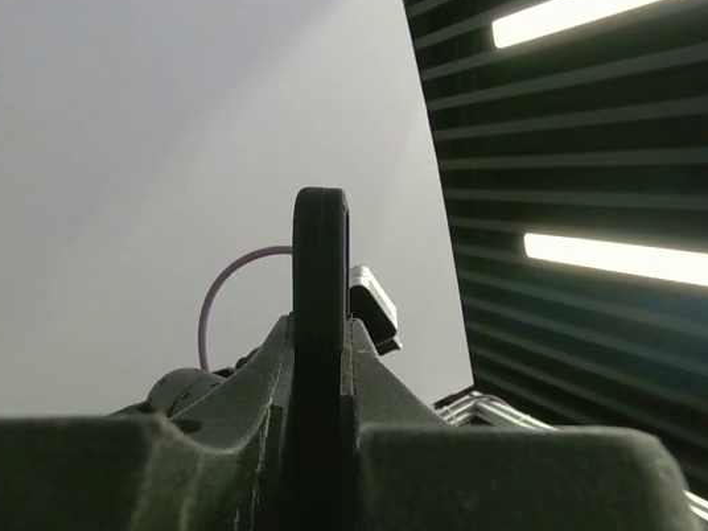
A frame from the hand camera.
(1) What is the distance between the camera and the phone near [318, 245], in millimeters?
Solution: It's 116 millimeters away.
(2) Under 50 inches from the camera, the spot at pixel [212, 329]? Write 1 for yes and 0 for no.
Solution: 1
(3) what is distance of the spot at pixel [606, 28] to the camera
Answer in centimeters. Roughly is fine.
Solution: That's 186 centimeters.
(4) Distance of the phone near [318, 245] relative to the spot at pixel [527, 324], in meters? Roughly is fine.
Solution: Just about 2.78 meters.
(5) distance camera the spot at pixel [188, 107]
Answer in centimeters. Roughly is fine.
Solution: I'd say 73 centimeters.
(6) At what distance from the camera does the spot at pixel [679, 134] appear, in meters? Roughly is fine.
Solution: About 1.78 meters.
